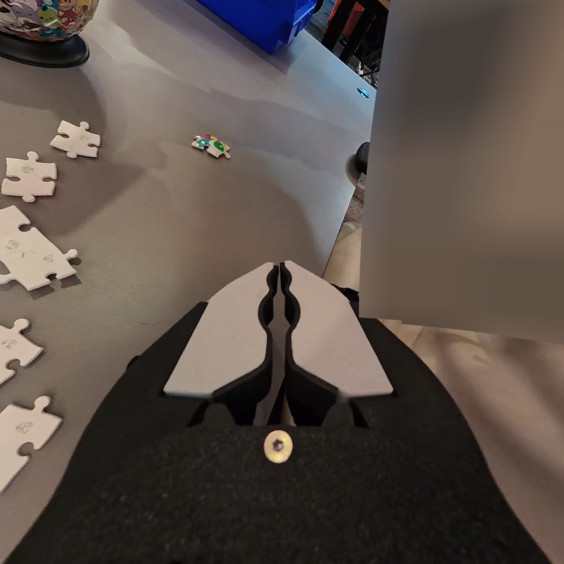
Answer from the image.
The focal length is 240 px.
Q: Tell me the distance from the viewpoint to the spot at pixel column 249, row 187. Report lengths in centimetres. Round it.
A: 25 cm.
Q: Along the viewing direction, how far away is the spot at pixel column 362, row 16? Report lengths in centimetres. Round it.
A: 176 cm.
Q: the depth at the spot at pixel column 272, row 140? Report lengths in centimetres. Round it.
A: 30 cm.
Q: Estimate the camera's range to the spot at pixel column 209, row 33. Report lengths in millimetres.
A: 354 mm.
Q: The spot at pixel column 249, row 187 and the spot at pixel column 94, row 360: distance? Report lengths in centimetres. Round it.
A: 20 cm.
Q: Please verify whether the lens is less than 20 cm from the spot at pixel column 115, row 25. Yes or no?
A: No.
